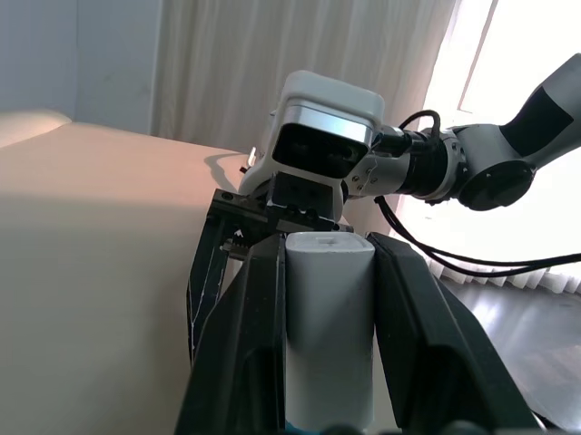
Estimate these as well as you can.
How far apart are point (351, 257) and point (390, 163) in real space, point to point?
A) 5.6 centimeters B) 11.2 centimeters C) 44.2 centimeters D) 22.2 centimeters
D
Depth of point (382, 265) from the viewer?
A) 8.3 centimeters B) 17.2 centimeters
A
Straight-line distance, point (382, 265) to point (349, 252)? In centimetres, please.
0.8 centimeters
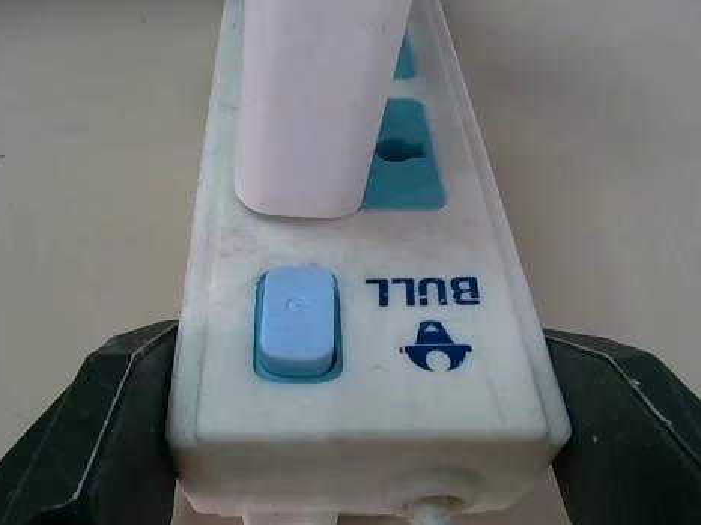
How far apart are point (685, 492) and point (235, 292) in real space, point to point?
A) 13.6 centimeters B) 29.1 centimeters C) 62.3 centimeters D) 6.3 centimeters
D
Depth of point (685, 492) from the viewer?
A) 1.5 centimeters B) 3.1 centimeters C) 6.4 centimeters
C
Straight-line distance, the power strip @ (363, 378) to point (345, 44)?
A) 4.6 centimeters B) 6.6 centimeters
A
